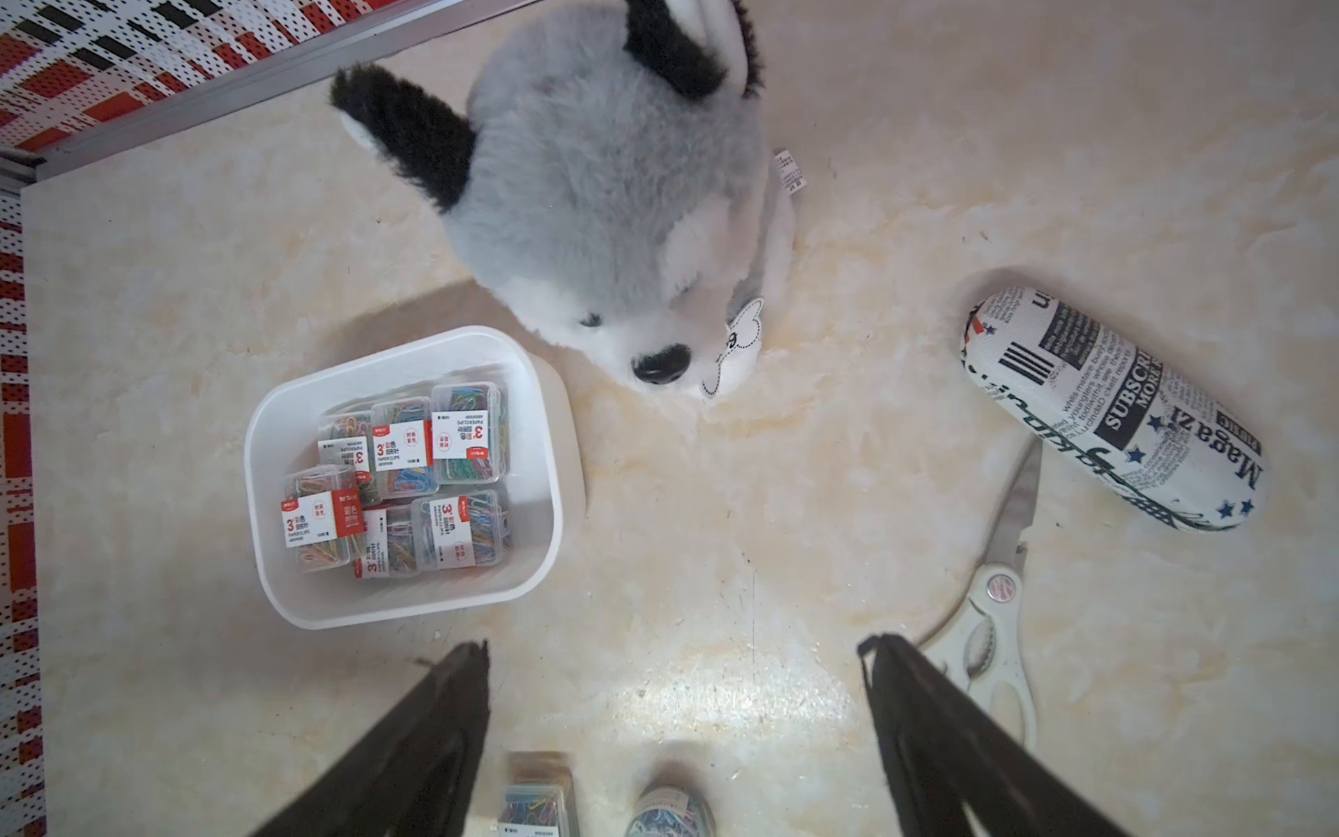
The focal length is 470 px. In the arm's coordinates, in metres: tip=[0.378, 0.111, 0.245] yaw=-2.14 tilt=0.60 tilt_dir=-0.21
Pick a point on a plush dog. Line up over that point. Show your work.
Plush dog: pixel (602, 187)
Spot straight below the gripper: (758, 523)
Error right in the picture ≈ -0.026 m
Error up in the picture ≈ 0.109 m
Picture right, in the arm's axes = (cos(yaw), sin(yaw)) = (cos(-2.14), sin(-2.14)) = (-0.539, -0.842)
Picture up, in the arm's axes = (-sin(yaw), cos(yaw)) = (0.842, -0.539)
Move = error right · picture right + error up · picture up = -0.026 · (-0.539, -0.842) + 0.109 · (0.842, -0.539) = (0.106, -0.037) m
New position = tip + move = (0.378, 0.111) + (0.106, -0.037) = (0.484, 0.074) m
Distance to move = √(0.106² + (-0.037)²) = 0.112 m
Lined up before moving (within 0.02 m)? 0.112 ≥ 0.02, so no
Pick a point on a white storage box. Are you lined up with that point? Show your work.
White storage box: pixel (318, 600)
Spot straight below the gripper: (758, 523)
Error right in the picture ≈ -0.322 m
Error up in the picture ≈ -0.057 m
Picture right, in the arm's axes = (cos(yaw), sin(yaw)) = (cos(-2.14), sin(-2.14)) = (-0.539, -0.842)
Picture up, in the arm's axes = (-sin(yaw), cos(yaw)) = (0.842, -0.539)
Move = error right · picture right + error up · picture up = -0.322 · (-0.539, -0.842) + (-0.057) · (0.842, -0.539) = (0.126, 0.302) m
New position = tip + move = (0.378, 0.111) + (0.126, 0.302) = (0.504, 0.413) m
Distance to move = √(0.126² + 0.302²) = 0.327 m
Lined up (within 0.02 m)? 0.327 ≥ 0.02, so no
